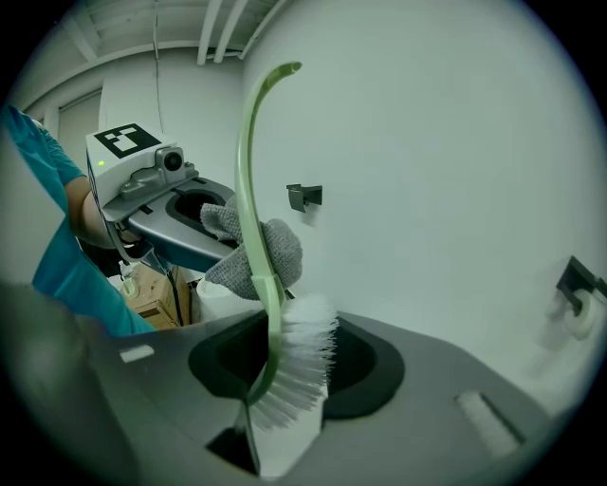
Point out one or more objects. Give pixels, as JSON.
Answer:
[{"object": "toilet brush", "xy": [249, 180]}]

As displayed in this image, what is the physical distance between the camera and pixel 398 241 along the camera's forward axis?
0.45 m

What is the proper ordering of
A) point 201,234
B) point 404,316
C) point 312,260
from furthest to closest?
point 312,260 > point 404,316 > point 201,234

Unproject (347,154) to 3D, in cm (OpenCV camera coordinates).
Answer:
(19.5, -34.7, 51.4)

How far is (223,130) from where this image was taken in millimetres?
1189

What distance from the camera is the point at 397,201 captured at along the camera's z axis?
0.42 m

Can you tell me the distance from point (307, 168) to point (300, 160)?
0.08 metres

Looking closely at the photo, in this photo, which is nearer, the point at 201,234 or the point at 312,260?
the point at 201,234

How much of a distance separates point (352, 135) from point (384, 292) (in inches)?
25.94

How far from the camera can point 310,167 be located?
2.295 ft

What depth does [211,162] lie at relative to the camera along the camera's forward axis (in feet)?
4.09

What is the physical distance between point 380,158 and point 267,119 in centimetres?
93.1

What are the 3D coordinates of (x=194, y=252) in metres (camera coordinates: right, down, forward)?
(-0.064, 0.008, 0.077)

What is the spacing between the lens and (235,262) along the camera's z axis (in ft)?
0.25

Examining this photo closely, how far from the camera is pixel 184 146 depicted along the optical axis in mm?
1041

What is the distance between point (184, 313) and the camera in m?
1.01

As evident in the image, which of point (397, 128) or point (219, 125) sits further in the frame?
point (219, 125)

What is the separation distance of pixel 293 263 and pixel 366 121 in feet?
1.95
